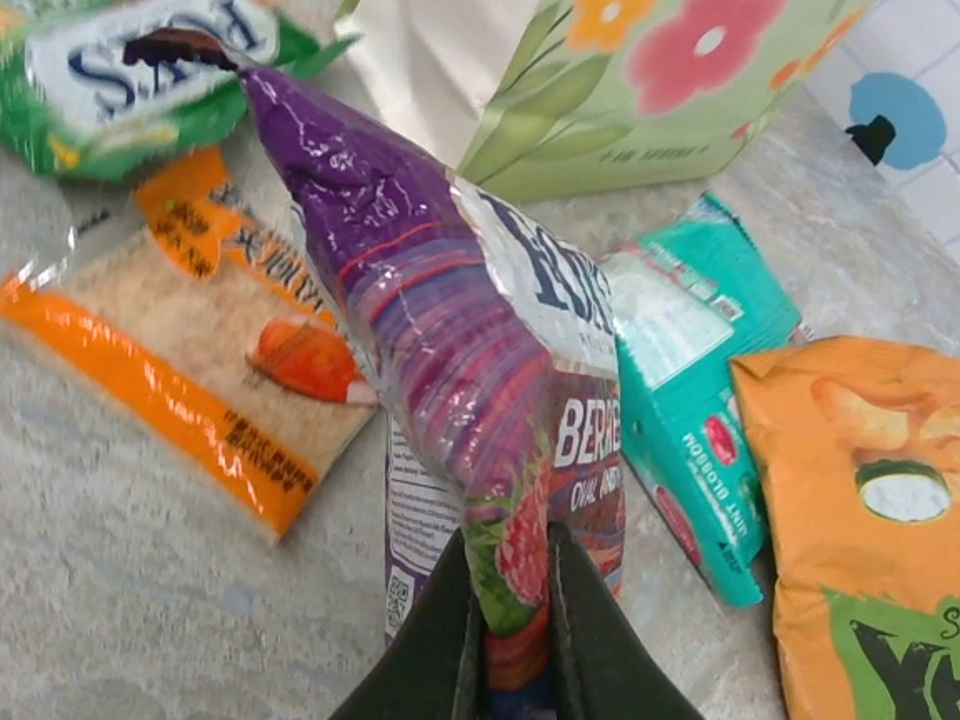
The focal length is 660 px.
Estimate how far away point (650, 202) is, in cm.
34.5
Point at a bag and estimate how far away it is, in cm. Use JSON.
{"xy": [562, 57], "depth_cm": 21.5}
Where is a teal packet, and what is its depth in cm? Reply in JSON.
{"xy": [699, 302], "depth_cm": 27.0}
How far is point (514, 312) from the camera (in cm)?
8.2
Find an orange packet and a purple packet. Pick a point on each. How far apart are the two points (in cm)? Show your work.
Orange packet: pixel (187, 310), depth ≈ 17.4 cm
Purple packet: pixel (477, 319), depth ≈ 7.5 cm
Offset across the image ≈ 8.1 cm
Depth offset = 17.4 − 7.5 = 9.9 cm
Total distance = √(offset across the image² + depth offset²) = √(8.1² + 9.9²) = 12.8 cm
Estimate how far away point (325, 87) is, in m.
0.272
